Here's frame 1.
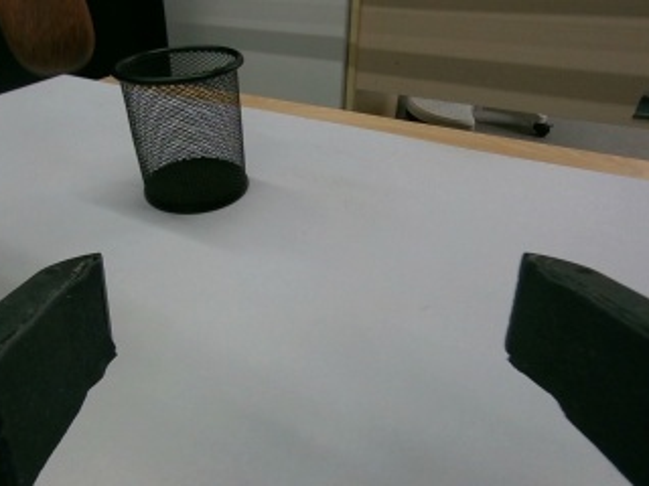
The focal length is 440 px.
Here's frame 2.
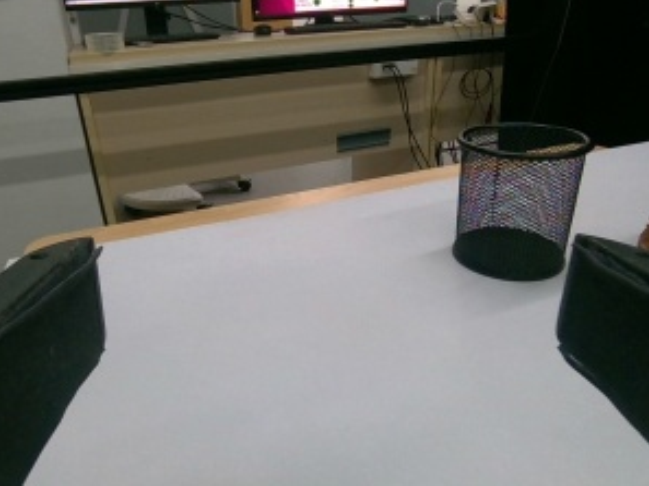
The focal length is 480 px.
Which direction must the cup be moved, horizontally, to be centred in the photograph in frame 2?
left
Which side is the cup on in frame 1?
left
